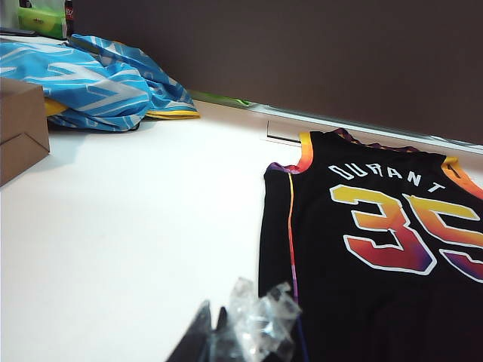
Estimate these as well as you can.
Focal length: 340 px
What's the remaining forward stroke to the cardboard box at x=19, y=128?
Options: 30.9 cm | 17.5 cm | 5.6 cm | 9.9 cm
30.9 cm
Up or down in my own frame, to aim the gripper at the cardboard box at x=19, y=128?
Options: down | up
down
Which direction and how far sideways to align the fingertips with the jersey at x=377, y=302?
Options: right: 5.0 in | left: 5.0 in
right: 5.0 in
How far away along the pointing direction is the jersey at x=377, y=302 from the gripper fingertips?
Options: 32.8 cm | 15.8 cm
15.8 cm
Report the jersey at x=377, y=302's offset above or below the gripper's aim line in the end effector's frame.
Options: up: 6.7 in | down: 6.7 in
down: 6.7 in
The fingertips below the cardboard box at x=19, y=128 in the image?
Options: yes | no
yes
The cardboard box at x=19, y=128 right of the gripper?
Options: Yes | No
No
